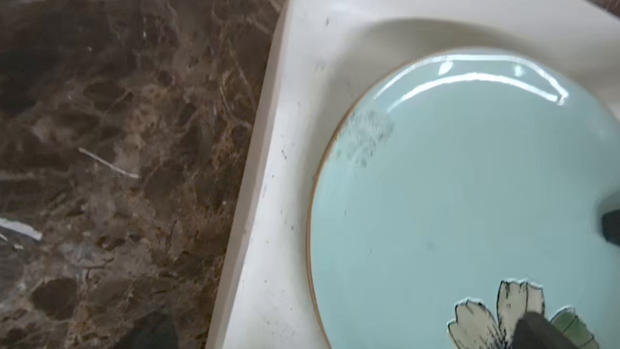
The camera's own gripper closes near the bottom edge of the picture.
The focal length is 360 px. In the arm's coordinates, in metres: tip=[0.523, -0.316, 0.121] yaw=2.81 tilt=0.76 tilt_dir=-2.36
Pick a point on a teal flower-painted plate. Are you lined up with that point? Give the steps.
Teal flower-painted plate: at (477, 159)
Spot straight below the gripper: (263, 274)
Gap right in the picture ≈ 0.114 m
Gap up in the picture ≈ 0.056 m
Picture right, in the arm's axes = (cos(yaw), sin(yaw)) = (cos(2.81), sin(2.81)) = (-0.946, 0.326)
Picture up, in the arm's axes = (-sin(yaw), cos(yaw)) = (-0.326, -0.946)
Move = gap right × picture right + gap up × picture up = 0.114 × (-0.946, 0.326) + 0.056 × (-0.326, -0.946) = (-0.126, -0.016) m
Goal = tip + move = (0.523, -0.316) + (-0.126, -0.016) = (0.397, -0.332) m
Distance to move = √((-0.126)² + (-0.016)²) = 0.127 m
Lined up (within 0.02 m)? 0.127 ≥ 0.02, so no
